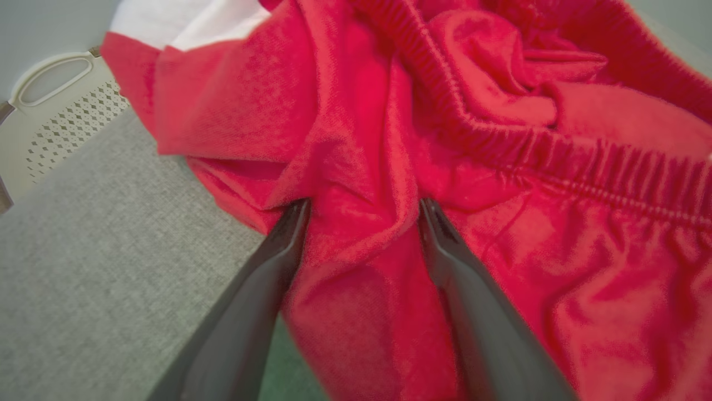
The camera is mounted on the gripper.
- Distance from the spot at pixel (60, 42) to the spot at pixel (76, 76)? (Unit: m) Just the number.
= 0.048
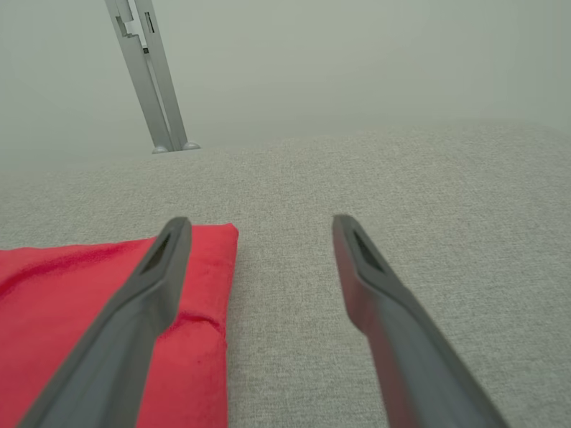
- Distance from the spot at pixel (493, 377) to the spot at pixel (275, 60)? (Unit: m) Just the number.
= 0.602
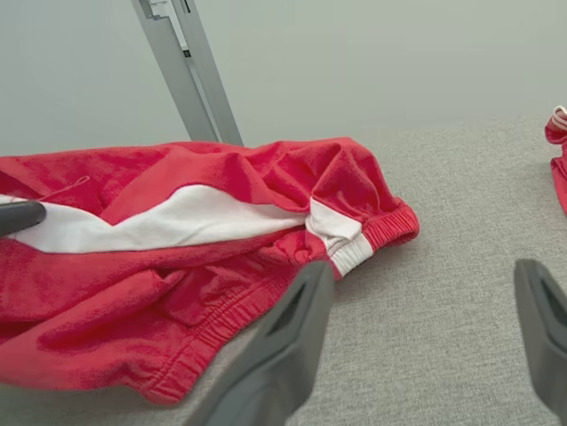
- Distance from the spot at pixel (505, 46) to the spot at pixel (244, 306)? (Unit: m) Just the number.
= 0.619
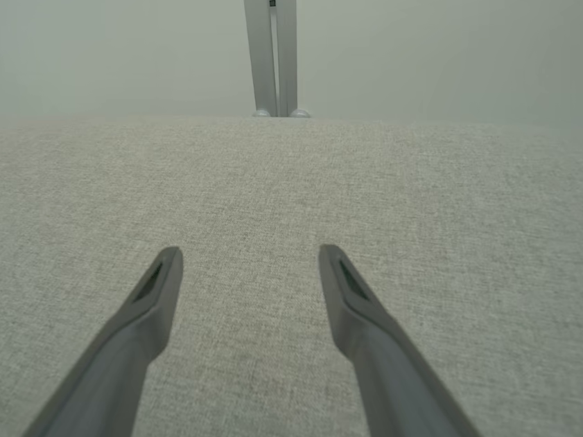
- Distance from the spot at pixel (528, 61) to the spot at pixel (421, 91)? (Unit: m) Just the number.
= 0.132
